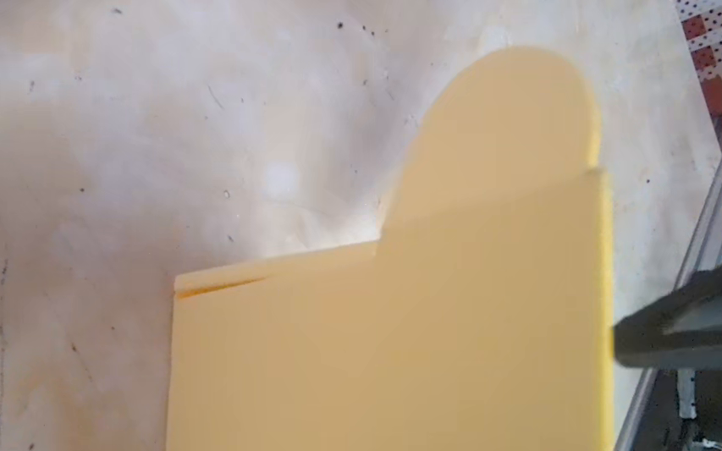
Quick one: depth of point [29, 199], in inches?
6.2 inches
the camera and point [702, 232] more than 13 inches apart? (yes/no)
yes
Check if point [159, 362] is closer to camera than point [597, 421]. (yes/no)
no
